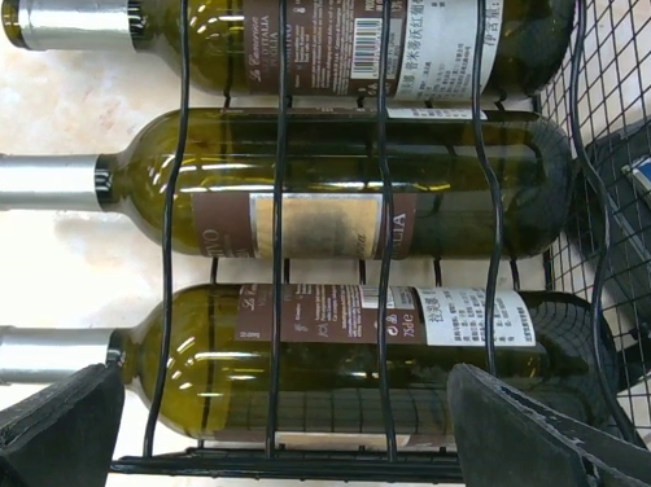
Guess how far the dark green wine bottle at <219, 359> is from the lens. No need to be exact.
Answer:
0.24 meters
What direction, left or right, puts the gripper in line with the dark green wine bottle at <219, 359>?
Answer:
left
